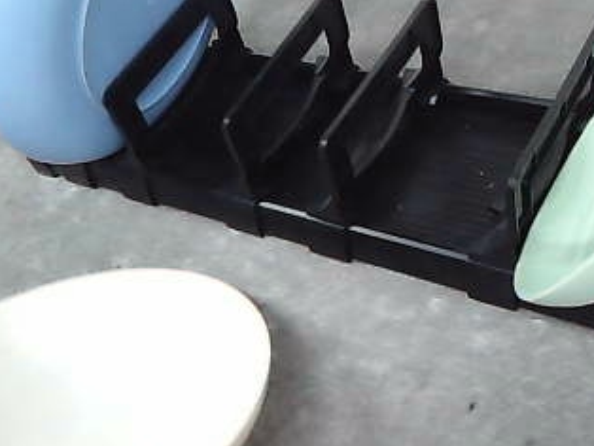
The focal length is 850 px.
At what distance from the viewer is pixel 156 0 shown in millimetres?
455

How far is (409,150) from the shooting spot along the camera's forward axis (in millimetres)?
450

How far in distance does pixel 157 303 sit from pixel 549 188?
18.6 centimetres

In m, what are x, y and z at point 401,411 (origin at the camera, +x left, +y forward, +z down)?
(-0.046, 0.365, 0.082)

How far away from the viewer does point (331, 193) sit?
1.334ft

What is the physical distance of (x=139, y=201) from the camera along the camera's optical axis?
50.8 cm

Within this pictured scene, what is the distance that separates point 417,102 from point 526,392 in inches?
6.89

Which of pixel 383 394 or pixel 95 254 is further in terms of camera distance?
pixel 95 254

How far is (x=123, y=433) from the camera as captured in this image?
1.212ft

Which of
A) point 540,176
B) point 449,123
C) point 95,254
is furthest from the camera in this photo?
point 95,254

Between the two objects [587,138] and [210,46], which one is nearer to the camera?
[587,138]

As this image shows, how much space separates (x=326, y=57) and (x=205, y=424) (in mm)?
230

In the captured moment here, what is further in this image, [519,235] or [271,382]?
[271,382]

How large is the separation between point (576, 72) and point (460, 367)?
13.6 centimetres

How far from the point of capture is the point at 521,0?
1.721 feet

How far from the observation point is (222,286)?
39.5 cm

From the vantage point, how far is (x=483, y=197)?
413 mm

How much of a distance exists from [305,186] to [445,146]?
0.248 ft

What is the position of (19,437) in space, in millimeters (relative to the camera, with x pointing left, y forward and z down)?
(122, 378, 95)

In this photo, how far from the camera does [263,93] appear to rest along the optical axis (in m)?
0.423

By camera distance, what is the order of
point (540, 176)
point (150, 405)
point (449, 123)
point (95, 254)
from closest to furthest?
point (540, 176) < point (150, 405) < point (449, 123) < point (95, 254)

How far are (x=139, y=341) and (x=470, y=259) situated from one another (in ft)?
0.513

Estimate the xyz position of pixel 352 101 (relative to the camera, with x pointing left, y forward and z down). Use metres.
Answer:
(-0.025, 0.387, -0.055)
